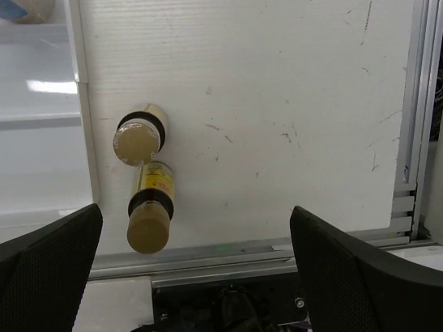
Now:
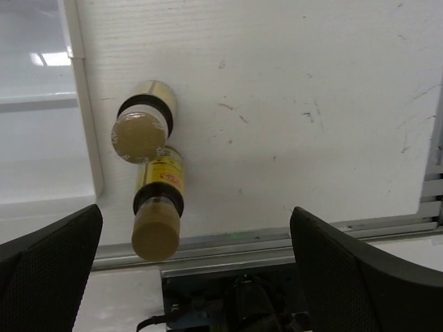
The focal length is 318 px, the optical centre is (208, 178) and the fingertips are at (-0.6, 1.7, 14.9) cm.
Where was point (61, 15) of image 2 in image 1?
[71, 46]
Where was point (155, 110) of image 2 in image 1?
[150, 123]
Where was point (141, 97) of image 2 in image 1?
[137, 113]
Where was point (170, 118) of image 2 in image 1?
[163, 132]
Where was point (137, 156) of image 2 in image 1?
[134, 159]
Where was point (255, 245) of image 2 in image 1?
[241, 258]
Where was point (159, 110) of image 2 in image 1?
[153, 123]
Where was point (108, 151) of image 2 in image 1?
[105, 166]
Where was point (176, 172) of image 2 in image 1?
[167, 182]
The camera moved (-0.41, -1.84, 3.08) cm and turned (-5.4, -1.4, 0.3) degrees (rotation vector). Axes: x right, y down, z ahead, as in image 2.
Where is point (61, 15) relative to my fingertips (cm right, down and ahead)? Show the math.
Match in image 1: (71, 46)
Lens distortion: small
Without the rotation = (71, 46) rotated by (5.4, 1.4, -0.3) degrees = (73, 12)
Parallax in x = 73 - 61 = 12 px
Pixels from centre = 73 - 208 = -135 px
Depth = (focal length * move right - pixels from centre * move ahead) / parallax = (318 * (-0.41) - (-135) * 3.08) / 12 = (-130.38 - (-415.8)) / 12 = 285.42 / 12 = 23.8 cm
Right of the camera = (x - centre x) * depth / focal length = (61 - 208) * 23.8 / 318 = -11.0 cm
Down from the camera = (y - centre y) * depth / focal length = (15 - 178) * 23.8 / 318 = -12.2 cm
From the fingertips = (right, down, depth) - fingertips = (-11.0, -12.2, 23.8) - (-0.6, 1.7, 14.9) = (-10.4, -13.9, 8.9) cm
If I closed now, would that point be between the fingertips? no
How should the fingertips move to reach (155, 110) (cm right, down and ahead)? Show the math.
Match in image 1: (150, 123)
Lens distortion: small
Without the rotation = (150, 123) rotated by (5.4, 1.4, -0.3) degrees = (156, 92)
Parallax in y = 92 - 110 = -18 px
Pixels from centre = 92 - 178 = -86 px
Depth = (focal length * move down - pixels from centre * move ahead) / parallax = (318 * (-1.84) - (-86) * 3.08) / (-18) = (-585.12 - (-264.88)) / (-18) = -320.24 / (-18) = 17.8 cm
Right of the camera = (x - centre x) * depth / focal length = (155 - 208) * 17.8 / 318 = -3.0 cm
Down from the camera = (y - centre y) * depth / focal length = (110 - 178) * 17.8 / 318 = -3.8 cm
From the fingertips = (right, down, depth) - fingertips = (-3.0, -3.8, 17.8) - (-0.6, 1.7, 14.9) = (-2.4, -5.5, 2.9) cm
If I closed now, would that point be between the fingertips? no
